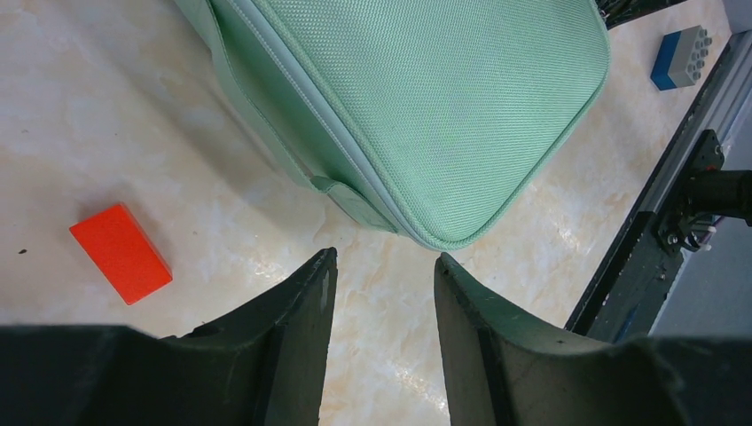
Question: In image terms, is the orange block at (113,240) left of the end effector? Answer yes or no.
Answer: Yes.

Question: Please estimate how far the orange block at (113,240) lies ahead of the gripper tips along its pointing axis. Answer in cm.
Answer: 3.6

